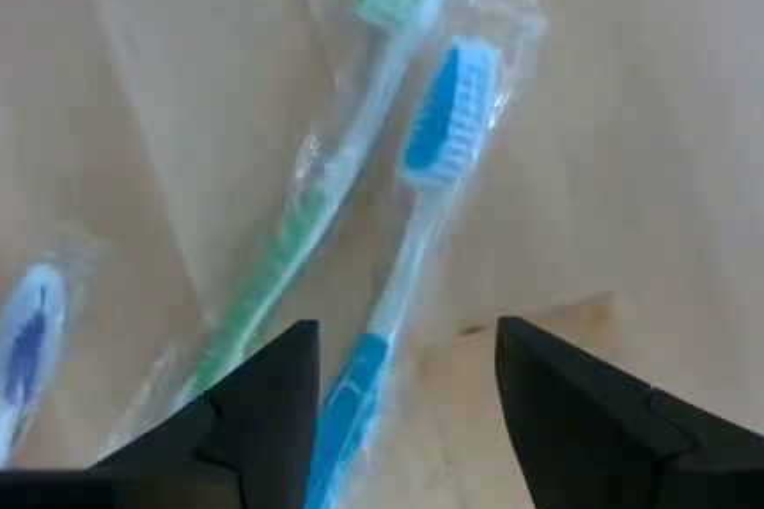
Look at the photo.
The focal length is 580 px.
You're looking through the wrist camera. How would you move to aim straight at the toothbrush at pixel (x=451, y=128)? 0.7 centimetres to the right, 3.7 centimetres up
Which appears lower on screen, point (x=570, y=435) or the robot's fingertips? point (x=570, y=435)
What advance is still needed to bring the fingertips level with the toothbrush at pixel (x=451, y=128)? 2.3 centimetres
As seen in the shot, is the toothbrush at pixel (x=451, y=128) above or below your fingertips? above
